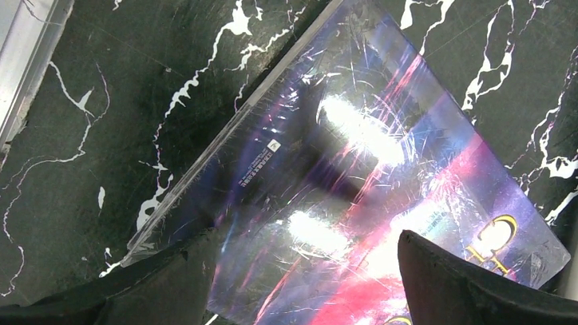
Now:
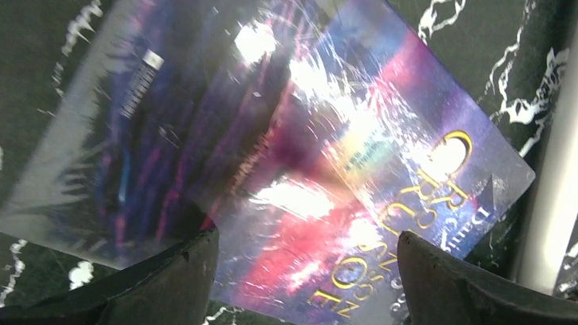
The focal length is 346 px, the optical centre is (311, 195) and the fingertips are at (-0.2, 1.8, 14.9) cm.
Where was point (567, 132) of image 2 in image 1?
out of view
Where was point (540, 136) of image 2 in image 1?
out of view
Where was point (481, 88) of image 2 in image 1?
[522, 146]
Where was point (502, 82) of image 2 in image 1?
[543, 141]
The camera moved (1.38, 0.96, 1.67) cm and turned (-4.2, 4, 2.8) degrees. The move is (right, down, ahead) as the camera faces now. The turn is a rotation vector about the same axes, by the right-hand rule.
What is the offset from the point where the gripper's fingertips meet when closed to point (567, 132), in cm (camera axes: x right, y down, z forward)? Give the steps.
Match in image 1: out of view, so can't triangulate
Depth by eye: about 19.7 cm
Right of the camera: about 14.8 cm
Down from the camera: about -3.6 cm
From the fingertips = (right, down, depth) - fingertips = (14.8, -3.6, 19.7) - (-0.2, 1.8, 14.9) = (15.0, -5.4, 4.8) cm
Would closing now pinch that exact spot? no
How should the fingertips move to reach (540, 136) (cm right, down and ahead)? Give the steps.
Match in image 1: out of view, so can't triangulate
Depth by eye: about 22.0 cm
Right of the camera = (x - centre x) * depth / focal length = (540 - 311) * 22.0 / 346 = 14.6 cm
Down from the camera = (y - centre y) * depth / focal length = (136 - 195) * 22.0 / 346 = -3.8 cm
From the fingertips = (right, down, depth) - fingertips = (14.6, -3.8, 22.0) - (-0.2, 1.8, 14.9) = (14.8, -5.6, 7.1) cm
Would closing now pinch that exact spot? no
